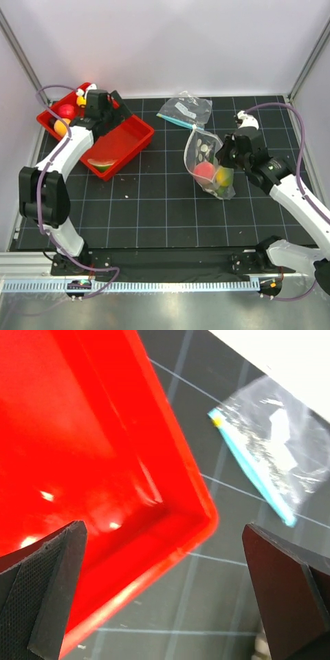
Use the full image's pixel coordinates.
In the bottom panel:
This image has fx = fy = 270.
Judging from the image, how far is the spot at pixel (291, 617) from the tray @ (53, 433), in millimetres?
approx 262 millimetres
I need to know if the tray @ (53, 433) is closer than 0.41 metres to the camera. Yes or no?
Yes.
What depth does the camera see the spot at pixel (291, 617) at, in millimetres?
92 millimetres, roughly.
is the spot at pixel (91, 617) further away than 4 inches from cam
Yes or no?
Yes.
